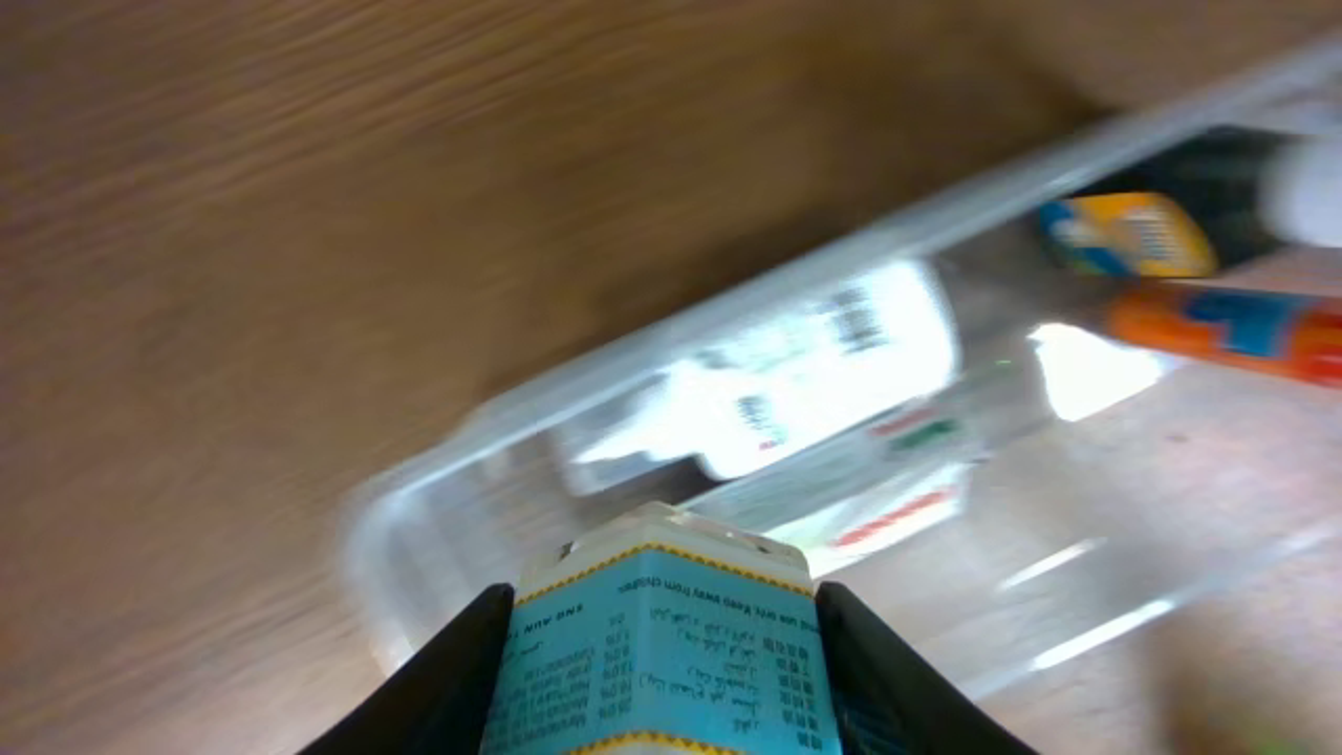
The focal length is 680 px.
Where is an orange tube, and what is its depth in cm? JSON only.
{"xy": [1265, 332], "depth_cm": 21.8}
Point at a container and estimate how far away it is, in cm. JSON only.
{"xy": [1112, 472], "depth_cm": 30.0}
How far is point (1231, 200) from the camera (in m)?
0.19
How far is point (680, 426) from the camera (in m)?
0.24
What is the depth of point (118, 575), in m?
0.26
